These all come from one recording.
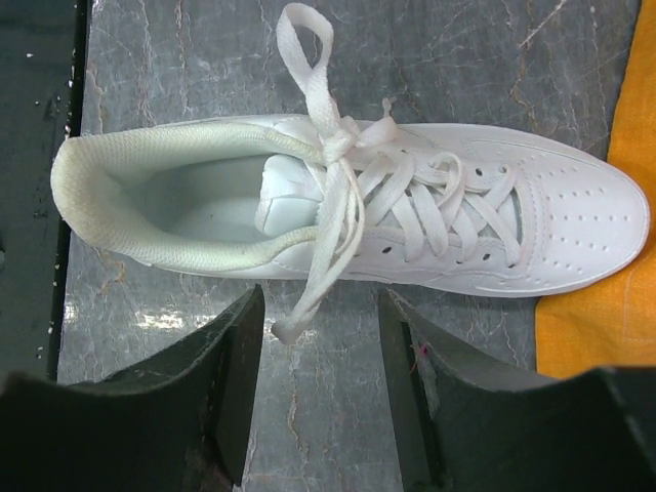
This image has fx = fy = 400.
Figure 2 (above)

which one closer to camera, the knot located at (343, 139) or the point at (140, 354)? The knot located at (343, 139)
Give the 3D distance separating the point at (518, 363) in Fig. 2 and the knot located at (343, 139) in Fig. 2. Approx. 19.2 centimeters
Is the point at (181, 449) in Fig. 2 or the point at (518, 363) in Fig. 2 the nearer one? The point at (181, 449) in Fig. 2
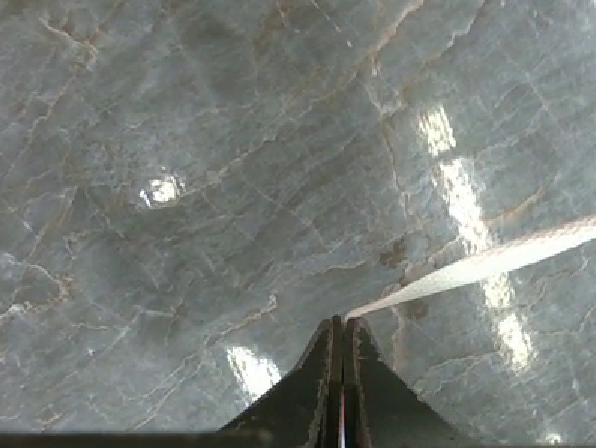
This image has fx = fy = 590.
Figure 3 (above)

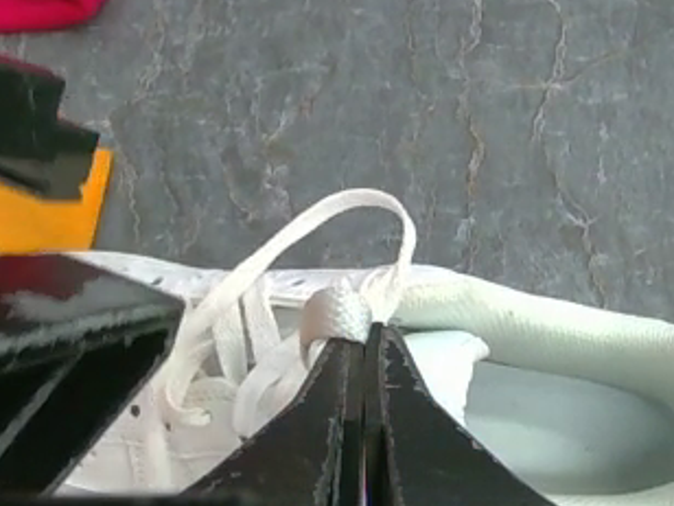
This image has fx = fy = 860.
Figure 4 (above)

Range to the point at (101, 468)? Approx. 26.4 centimeters
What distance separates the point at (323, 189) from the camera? Approx. 36.4 centimeters
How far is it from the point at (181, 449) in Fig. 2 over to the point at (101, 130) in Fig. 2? Approx. 27.3 centimeters
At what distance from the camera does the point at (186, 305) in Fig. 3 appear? Approx. 24.0 centimeters
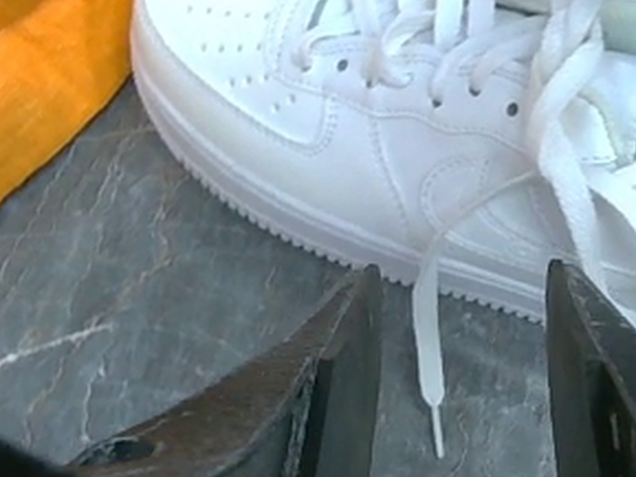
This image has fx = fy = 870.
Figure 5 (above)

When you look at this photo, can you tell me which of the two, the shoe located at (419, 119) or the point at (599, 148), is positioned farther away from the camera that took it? The shoe located at (419, 119)
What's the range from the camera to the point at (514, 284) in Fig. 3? Approx. 25.5 centimeters
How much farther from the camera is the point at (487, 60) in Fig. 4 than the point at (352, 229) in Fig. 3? 14.5 centimeters
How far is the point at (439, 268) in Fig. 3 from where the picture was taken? Approx. 25.0 centimeters
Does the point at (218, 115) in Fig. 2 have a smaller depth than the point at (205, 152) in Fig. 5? Yes
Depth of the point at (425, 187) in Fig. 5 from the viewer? Approx. 26.7 centimeters
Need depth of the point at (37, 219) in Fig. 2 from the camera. Approx. 27.6 centimeters
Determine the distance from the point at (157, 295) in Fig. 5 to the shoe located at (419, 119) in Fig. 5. Approx. 12.5 centimeters
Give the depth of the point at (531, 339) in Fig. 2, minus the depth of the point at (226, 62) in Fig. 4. -14.2 centimeters
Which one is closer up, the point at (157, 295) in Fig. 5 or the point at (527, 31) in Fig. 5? The point at (527, 31) in Fig. 5
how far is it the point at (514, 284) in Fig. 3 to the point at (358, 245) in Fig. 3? Approx. 7.4 centimeters
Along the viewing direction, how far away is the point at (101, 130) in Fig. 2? Approx. 27.5 centimeters
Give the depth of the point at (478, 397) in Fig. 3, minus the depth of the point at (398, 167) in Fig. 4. -10.7 centimeters
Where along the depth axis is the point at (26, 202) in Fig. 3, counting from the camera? Approx. 22.9 centimeters
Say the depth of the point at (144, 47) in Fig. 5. Approx. 32.1 centimeters
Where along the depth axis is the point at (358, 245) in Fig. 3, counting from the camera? Approx. 24.5 centimeters
